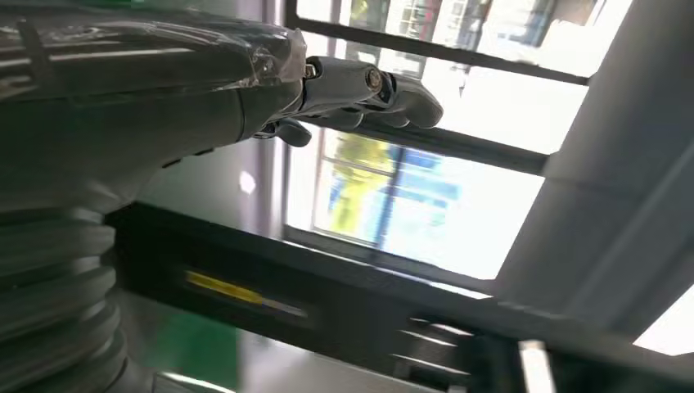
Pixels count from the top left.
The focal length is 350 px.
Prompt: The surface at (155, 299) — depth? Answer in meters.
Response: The depth is 0.533 meters.

